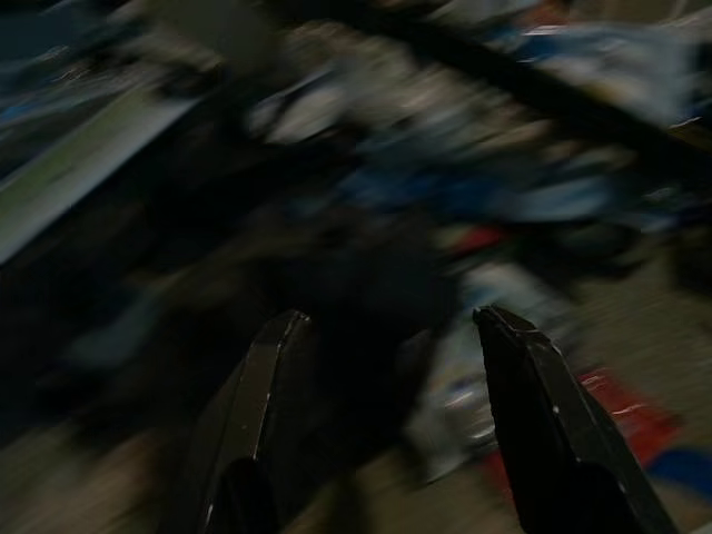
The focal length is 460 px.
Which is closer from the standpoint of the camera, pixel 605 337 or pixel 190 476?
pixel 190 476

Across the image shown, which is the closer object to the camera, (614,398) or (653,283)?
(614,398)

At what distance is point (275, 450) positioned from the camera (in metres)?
0.07

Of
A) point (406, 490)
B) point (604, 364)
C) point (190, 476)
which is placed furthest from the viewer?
point (604, 364)

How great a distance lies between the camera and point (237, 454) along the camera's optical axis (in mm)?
66

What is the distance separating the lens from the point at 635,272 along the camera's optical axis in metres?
0.21

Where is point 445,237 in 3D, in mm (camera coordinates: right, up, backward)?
(39, 13, -212)

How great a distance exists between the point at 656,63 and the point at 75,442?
0.998 ft

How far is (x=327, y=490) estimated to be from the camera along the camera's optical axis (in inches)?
5.54

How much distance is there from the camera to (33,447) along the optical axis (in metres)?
0.15

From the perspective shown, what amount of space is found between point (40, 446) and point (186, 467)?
12.4 centimetres

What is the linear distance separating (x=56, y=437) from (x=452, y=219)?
0.589 ft

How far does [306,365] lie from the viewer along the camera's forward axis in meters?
0.10

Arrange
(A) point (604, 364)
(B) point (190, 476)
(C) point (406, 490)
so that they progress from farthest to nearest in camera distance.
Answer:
(A) point (604, 364) > (C) point (406, 490) > (B) point (190, 476)

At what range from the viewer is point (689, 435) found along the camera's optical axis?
0.15 metres

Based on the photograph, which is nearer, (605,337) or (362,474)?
(362,474)

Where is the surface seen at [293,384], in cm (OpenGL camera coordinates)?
(-1.3, -2.2, -8.6)

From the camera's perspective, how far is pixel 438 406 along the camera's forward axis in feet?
0.48

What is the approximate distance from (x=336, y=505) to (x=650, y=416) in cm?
11.1

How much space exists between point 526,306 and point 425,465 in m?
0.08

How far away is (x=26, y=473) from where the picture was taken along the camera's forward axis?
0.481 feet

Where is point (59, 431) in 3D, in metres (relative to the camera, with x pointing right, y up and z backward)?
(-0.104, -0.057, -0.156)

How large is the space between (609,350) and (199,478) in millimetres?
169
